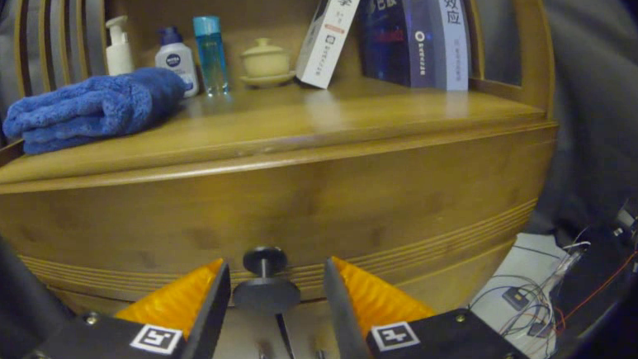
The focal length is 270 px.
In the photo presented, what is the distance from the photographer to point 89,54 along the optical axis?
27.0 cm

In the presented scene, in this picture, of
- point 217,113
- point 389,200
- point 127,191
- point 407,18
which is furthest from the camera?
point 407,18

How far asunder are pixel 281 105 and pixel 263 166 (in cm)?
11.7

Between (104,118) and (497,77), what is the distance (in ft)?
1.276

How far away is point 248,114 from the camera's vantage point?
0.675 ft

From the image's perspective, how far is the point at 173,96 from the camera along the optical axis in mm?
242

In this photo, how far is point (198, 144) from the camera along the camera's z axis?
140 millimetres

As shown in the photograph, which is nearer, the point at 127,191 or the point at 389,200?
the point at 127,191

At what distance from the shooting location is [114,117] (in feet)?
0.527

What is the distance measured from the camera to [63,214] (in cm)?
12.0

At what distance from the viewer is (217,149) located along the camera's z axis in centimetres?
13.6

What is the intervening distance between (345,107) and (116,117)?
182 mm

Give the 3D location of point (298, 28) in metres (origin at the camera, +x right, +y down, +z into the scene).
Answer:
(-0.027, -0.304, 0.406)

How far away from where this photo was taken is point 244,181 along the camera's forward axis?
135 millimetres

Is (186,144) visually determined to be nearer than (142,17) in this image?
Yes

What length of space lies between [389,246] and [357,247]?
0.081ft

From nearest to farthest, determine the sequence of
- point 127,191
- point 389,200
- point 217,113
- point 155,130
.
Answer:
point 127,191
point 389,200
point 155,130
point 217,113

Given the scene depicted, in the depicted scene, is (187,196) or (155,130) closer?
(187,196)

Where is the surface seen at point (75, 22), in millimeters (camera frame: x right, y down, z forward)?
(-359, -271, 207)

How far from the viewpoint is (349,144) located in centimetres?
15.0

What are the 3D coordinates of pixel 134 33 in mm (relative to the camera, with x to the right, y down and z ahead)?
(-329, -306, 337)

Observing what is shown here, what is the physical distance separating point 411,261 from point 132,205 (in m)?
0.198

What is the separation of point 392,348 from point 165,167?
0.473 feet
